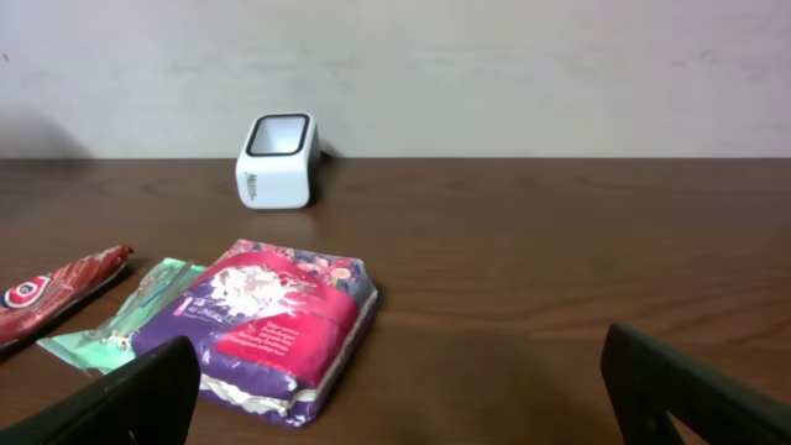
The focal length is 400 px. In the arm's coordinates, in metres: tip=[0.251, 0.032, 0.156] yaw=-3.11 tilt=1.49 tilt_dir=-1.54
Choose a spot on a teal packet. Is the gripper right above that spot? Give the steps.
Teal packet: at (97, 347)
Spot straight below the gripper: below the picture
Offset right in the picture ≈ -0.205 m
Offset up in the picture ≈ 0.124 m
Picture right, in the arm's axes = (cos(yaw), sin(yaw)) = (cos(-3.11), sin(-3.11)) = (-1.000, -0.032)
Picture up, in the arm's axes = (-sin(yaw), cos(yaw)) = (0.032, -1.000)
Move = offset right × picture right + offset up × picture up = -0.205 × (-1.000, -0.032) + 0.124 × (0.032, -1.000) = (0.209, -0.117) m
Target = tip + move = (0.251, 0.032) + (0.209, -0.117) = (0.460, -0.085) m
Distance to move = √(0.209² + (-0.117)²) = 0.240 m
Lined up (within 0.02 m)? 0.240 ≥ 0.02, so no
